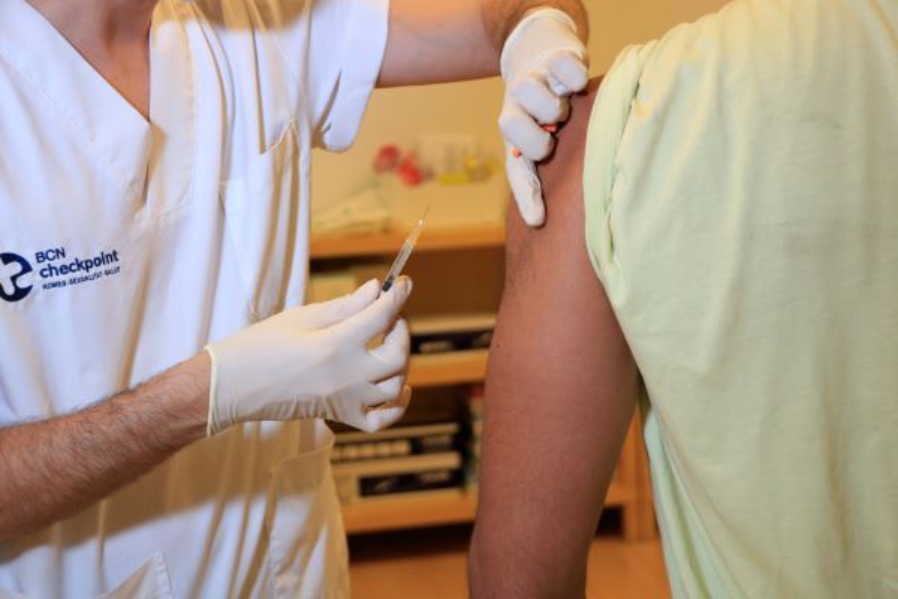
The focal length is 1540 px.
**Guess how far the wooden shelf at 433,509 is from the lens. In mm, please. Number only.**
2055

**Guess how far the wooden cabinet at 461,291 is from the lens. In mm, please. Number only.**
2206

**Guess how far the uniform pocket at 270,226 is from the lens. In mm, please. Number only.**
1171

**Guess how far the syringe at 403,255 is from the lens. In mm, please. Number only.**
1117

